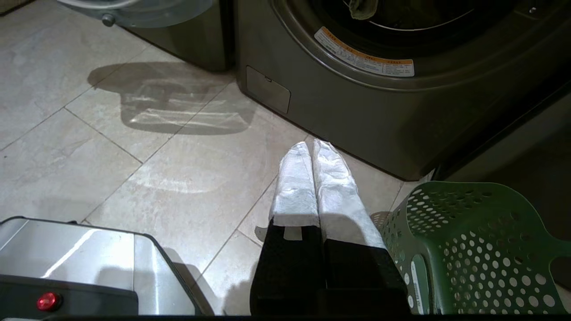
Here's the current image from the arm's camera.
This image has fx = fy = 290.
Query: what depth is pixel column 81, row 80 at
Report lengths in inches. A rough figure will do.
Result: 37 inches
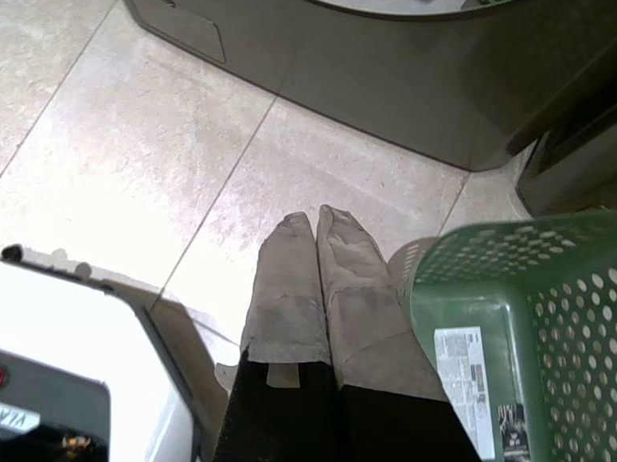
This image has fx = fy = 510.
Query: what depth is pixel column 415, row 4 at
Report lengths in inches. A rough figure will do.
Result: 21 inches
